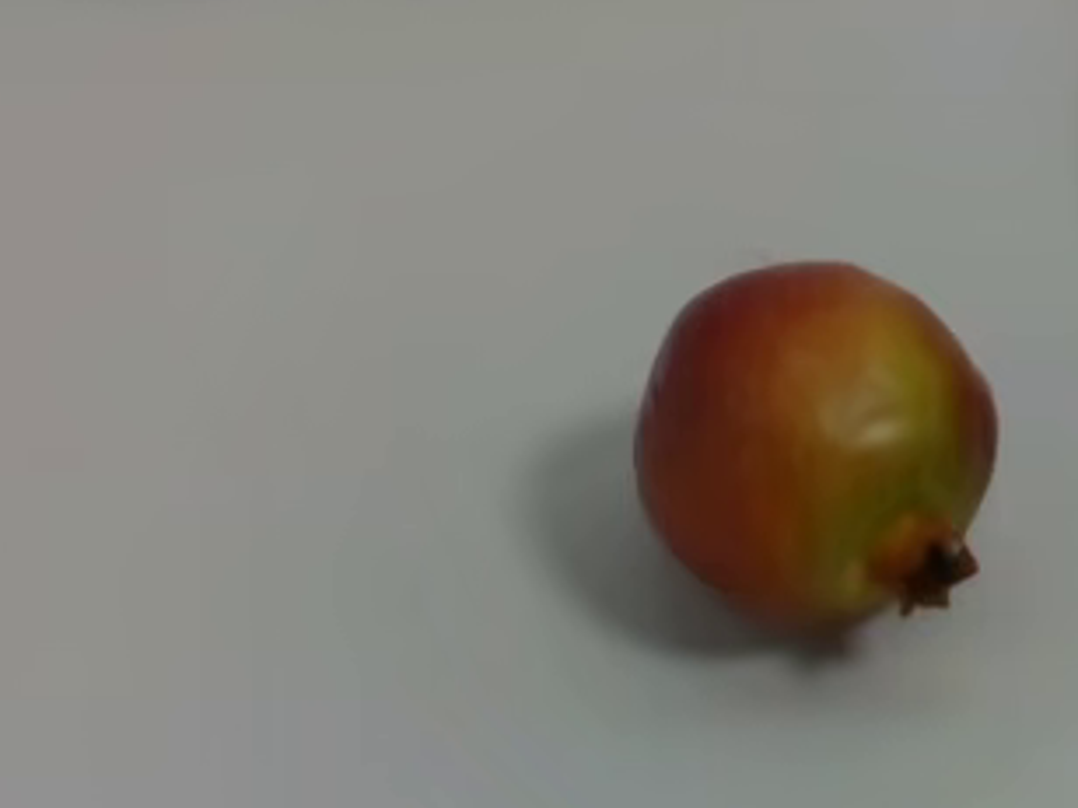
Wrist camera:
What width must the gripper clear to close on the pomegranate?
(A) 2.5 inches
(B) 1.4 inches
A
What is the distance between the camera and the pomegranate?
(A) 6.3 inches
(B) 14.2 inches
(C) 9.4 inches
B
